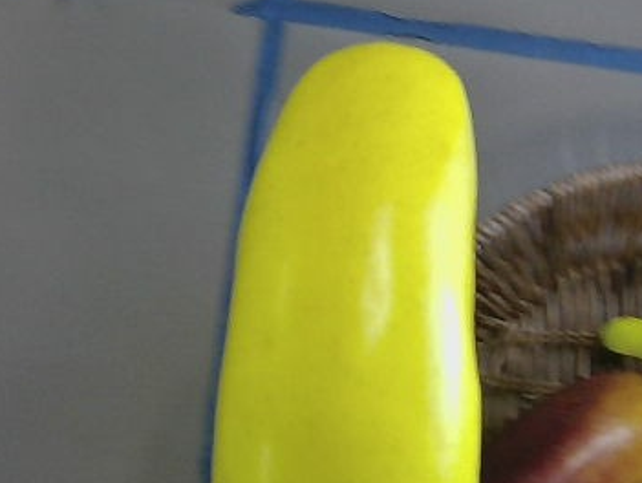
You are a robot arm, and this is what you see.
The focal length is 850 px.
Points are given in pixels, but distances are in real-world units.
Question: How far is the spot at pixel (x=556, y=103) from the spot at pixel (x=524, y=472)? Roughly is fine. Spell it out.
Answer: six inches

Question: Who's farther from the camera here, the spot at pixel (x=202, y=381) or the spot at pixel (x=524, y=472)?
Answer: the spot at pixel (x=202, y=381)

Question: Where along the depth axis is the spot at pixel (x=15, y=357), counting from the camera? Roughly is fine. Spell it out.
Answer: fourteen inches

